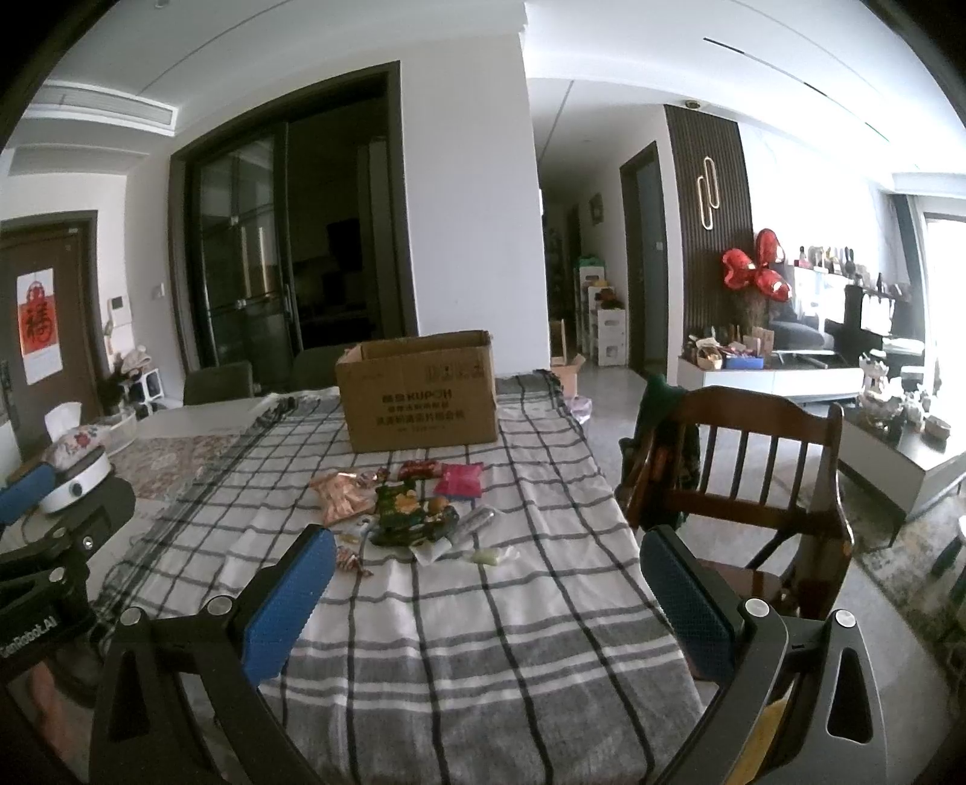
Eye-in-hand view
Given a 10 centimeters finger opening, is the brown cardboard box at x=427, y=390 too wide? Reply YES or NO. YES
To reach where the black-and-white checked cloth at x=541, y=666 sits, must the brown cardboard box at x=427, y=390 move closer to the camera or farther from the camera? closer
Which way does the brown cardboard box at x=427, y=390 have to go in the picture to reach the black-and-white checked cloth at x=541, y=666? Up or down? down
